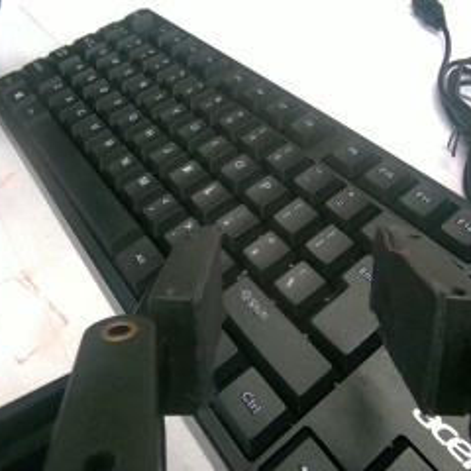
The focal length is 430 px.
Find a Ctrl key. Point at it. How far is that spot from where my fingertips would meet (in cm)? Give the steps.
Where the fingertips would meet: at (294, 259), depth: about 11.2 cm
Ctrl key: at (250, 409), depth: about 12.7 cm
Ahead = object depth - fingertip depth = 12.7 - 11.2 = 1.5 cm
Right of the fingertips: about -1.2 cm
Down from the fingertips: about 4.5 cm
Straight-line distance = sqrt(ahead^2 + right^2 + down^2) = sqrt(1.5^2 + (-1.2)^2 + 4.5^2) = 4.9 cm
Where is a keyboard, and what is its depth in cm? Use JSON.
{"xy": [173, 146], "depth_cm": 20.4}
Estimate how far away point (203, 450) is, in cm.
13.9
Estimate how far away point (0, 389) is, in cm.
16.1
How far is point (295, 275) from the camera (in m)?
0.152
